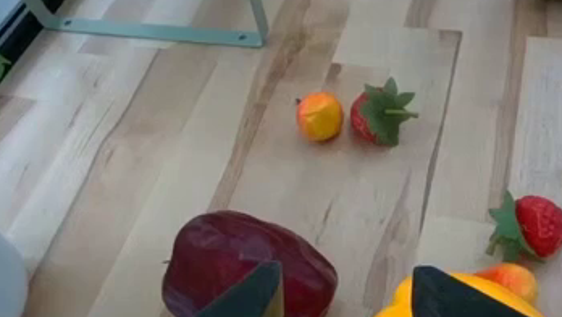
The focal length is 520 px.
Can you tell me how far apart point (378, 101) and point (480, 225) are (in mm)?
94

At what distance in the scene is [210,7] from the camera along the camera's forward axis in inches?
17.84

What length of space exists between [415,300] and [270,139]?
0.847 feet

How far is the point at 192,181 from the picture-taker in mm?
346

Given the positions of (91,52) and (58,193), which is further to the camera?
(91,52)

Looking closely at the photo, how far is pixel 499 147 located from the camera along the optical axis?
315 mm

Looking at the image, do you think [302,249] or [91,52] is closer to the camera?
[302,249]

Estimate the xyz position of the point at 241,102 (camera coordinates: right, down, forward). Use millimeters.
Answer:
(-28, -39, 380)

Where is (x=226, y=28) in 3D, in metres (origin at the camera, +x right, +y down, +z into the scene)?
(-0.043, -0.105, 0.433)

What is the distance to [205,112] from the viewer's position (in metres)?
0.381

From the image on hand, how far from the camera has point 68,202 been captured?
356 millimetres

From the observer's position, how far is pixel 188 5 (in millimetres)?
461

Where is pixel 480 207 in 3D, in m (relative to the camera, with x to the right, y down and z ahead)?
(0.114, 0.028, 0.293)

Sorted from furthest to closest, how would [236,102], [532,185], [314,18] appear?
[314,18]
[236,102]
[532,185]

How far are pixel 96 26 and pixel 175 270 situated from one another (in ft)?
0.983

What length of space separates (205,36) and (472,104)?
8.48 inches

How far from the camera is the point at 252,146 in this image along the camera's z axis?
0.354 m

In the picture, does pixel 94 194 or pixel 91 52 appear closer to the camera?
pixel 94 194

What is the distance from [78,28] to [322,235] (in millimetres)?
306

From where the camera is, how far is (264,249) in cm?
24.2

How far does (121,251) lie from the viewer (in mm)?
324

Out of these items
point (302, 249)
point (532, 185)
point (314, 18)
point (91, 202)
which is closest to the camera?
point (302, 249)

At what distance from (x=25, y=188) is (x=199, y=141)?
12.8cm
